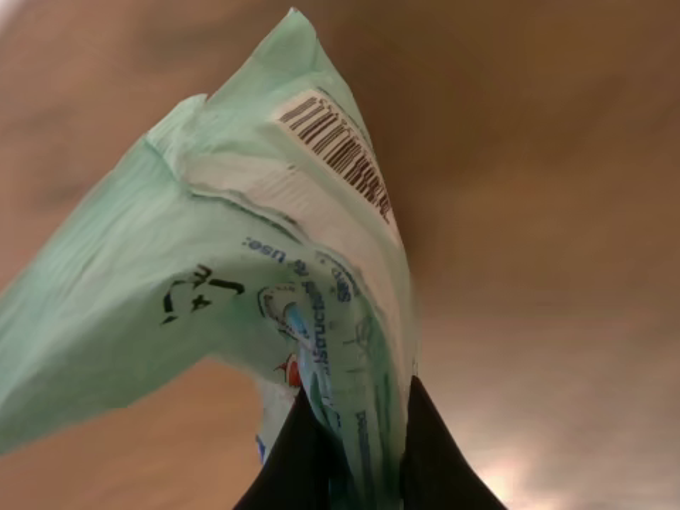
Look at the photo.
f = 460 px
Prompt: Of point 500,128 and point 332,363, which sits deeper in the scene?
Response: Point 500,128.

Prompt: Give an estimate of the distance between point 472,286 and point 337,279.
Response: 12.2 cm.

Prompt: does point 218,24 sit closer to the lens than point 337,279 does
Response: No.

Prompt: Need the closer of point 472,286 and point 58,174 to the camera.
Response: Point 472,286.

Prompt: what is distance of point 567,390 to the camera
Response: 17.3 cm.

